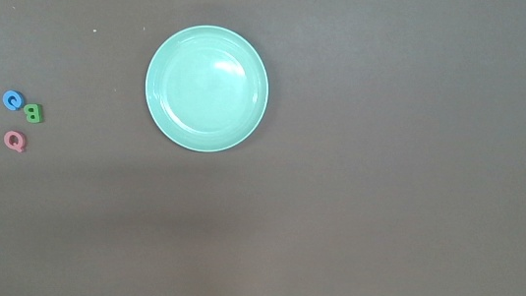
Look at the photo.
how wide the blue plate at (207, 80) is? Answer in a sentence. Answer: The blue plate at (207, 80) has a width of 0.198 meters.
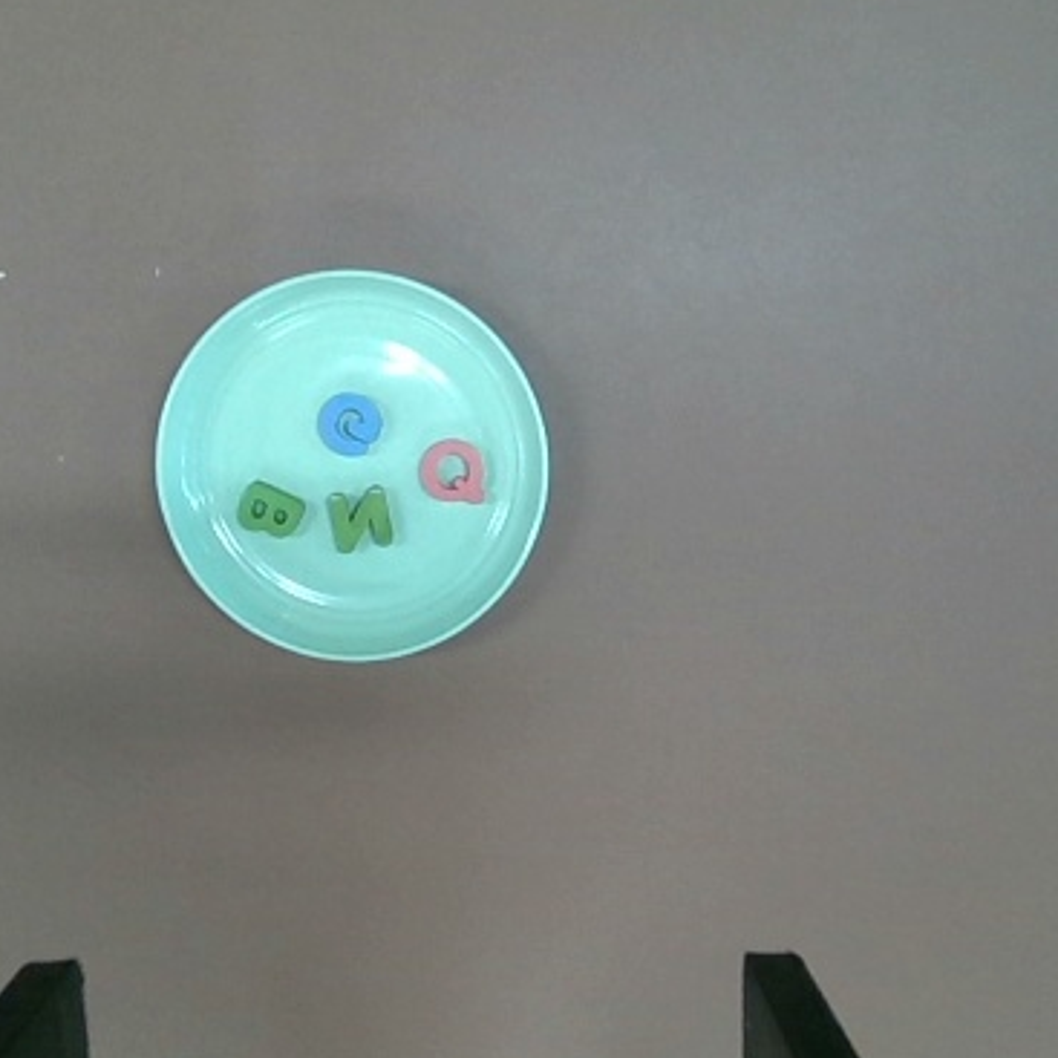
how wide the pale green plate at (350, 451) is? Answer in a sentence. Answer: The pale green plate at (350, 451) has a width of 0.199 meters.
